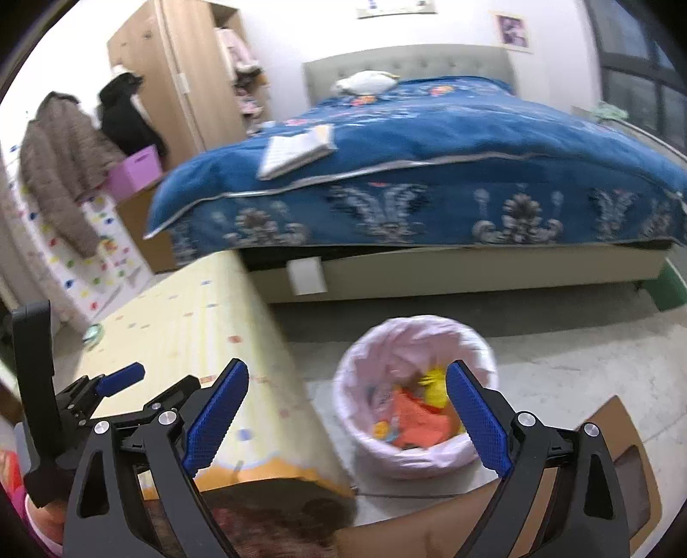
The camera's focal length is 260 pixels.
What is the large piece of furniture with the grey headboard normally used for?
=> It is normally used for sleeping or resting on.
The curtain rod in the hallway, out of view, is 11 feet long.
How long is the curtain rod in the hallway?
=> 11 feet
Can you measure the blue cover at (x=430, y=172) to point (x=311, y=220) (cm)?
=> I get 26.7 cm.
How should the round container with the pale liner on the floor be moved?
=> Grip it by the rim and keep it upright so nothing inside spills out.
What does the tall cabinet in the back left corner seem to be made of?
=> Wood or wood-look board
